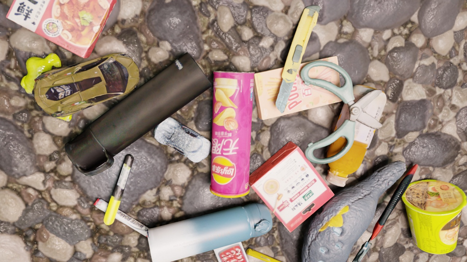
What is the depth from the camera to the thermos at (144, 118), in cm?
53.0
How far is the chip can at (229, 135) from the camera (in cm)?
57.2
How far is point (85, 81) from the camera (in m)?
0.48
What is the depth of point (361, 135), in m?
0.59
